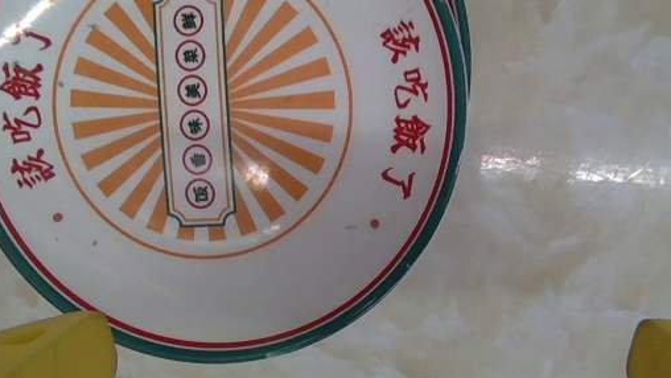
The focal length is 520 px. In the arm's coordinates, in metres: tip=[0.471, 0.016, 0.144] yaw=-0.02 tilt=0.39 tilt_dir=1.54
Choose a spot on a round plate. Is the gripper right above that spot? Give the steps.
Round plate: pixel (211, 128)
Where the gripper would land: (369, 233)
Error right in the image ~ -0.057 m
Error up in the image ~ 0.036 m
Image right, in the arm's axes = (cos(yaw), sin(yaw)) = (cos(-0.02), sin(-0.02)) = (1.000, -0.020)
Image up, in the arm's axes = (-sin(yaw), cos(yaw)) = (0.020, 1.000)
Move = error right * image right + error up * image up = -0.057 * (1.000, -0.020) + 0.036 * (0.020, 1.000) = (-0.056, 0.037) m
New position = tip + move = (0.471, 0.016) + (-0.056, 0.037) = (0.415, 0.053) m
Distance to move = sqrt((-0.056)**2 + 0.037**2) = 0.067 m
Lined up (within 0.02 m)? 0.067 >= 0.02, so no
